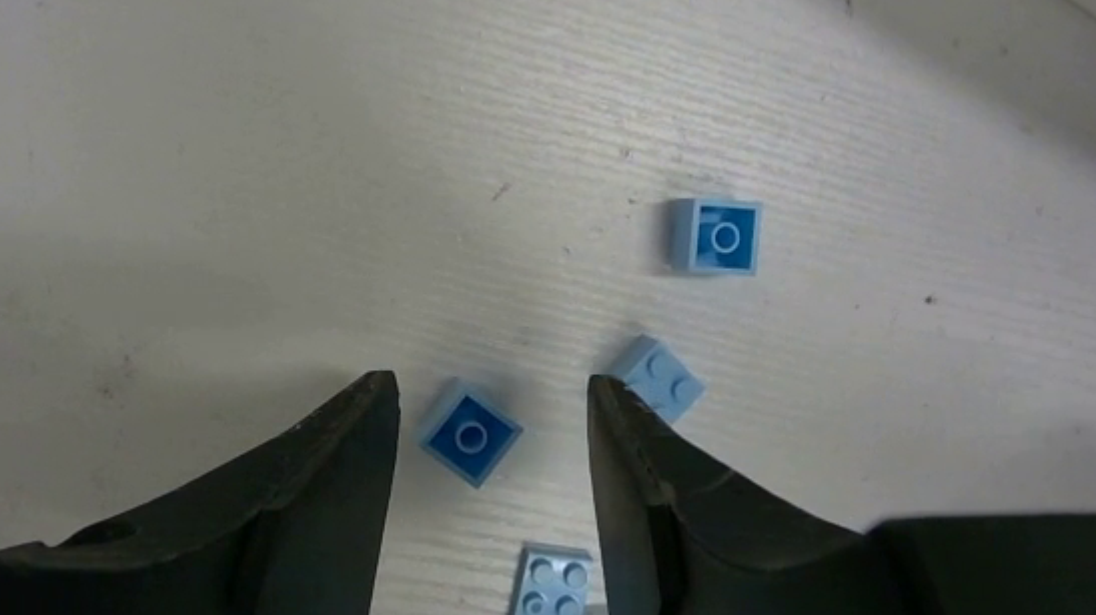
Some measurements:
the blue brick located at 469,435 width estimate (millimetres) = 17
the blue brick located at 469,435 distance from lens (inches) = 6
